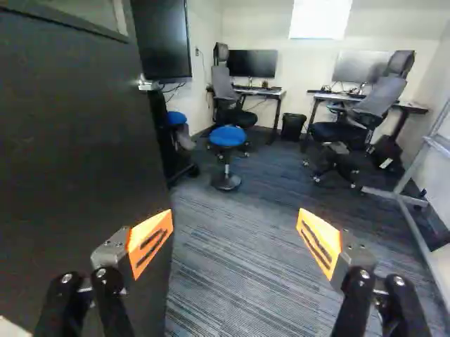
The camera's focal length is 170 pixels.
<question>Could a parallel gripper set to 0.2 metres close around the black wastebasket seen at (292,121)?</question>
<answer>Nope.</answer>
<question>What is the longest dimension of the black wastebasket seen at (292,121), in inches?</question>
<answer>16.7 inches.</answer>
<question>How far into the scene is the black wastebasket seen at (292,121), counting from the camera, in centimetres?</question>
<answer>269.9 centimetres.</answer>
